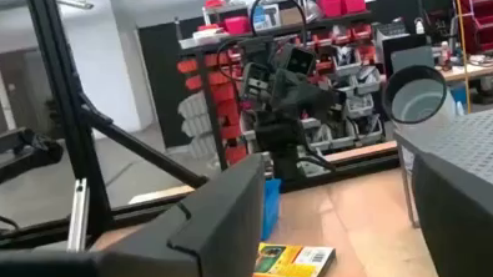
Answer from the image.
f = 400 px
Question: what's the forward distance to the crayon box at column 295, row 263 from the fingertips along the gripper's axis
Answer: 29.5cm.

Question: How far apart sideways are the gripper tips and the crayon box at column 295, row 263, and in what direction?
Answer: Left: 1.5cm.

